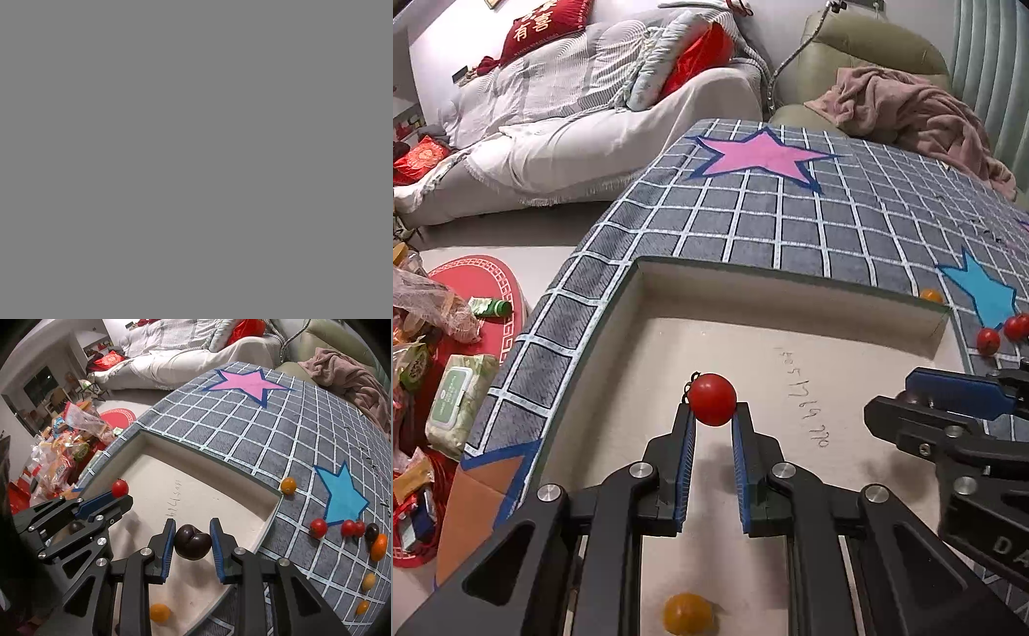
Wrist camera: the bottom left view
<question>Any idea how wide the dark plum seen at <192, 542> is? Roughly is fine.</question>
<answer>Approximately 0.03 m.</answer>
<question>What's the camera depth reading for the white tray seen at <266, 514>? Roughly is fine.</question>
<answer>Approximately 0.14 m.</answer>
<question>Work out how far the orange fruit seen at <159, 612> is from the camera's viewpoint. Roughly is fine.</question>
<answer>Approximately 0.10 m.</answer>
